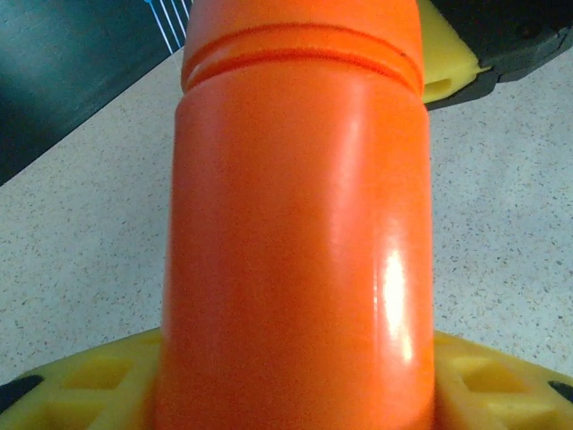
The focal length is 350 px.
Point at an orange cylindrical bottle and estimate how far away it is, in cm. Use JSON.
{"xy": [297, 313], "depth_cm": 5.0}
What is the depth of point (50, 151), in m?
0.441
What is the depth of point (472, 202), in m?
0.317
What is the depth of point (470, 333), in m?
0.253
